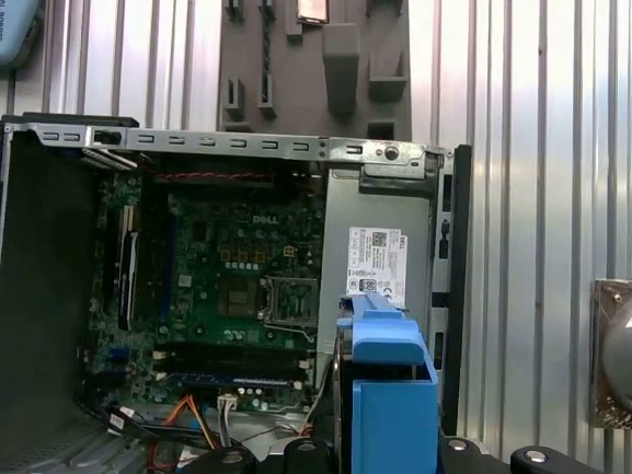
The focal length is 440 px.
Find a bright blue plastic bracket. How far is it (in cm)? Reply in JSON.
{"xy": [395, 412], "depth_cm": 10.9}
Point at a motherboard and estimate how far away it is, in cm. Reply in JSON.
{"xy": [206, 299], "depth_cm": 45.9}
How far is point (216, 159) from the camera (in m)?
0.316
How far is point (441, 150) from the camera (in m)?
0.313
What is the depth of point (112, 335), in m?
0.456
